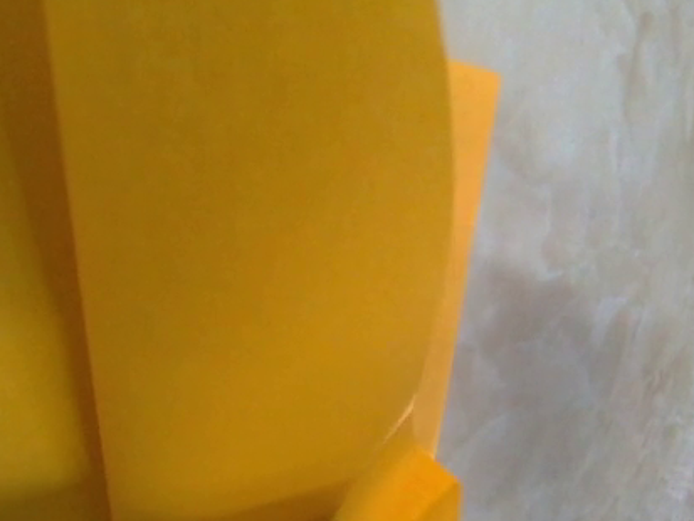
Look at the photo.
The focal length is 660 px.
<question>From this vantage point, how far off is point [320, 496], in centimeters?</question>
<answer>8.4 cm</answer>
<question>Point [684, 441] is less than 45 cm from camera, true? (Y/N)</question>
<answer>Y</answer>
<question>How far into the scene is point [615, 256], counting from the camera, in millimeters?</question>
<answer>161 mm</answer>
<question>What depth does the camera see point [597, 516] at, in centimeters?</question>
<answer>19.8 cm</answer>
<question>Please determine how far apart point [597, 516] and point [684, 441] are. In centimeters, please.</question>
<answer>10.1 cm</answer>
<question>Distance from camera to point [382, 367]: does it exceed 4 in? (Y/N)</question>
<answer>N</answer>
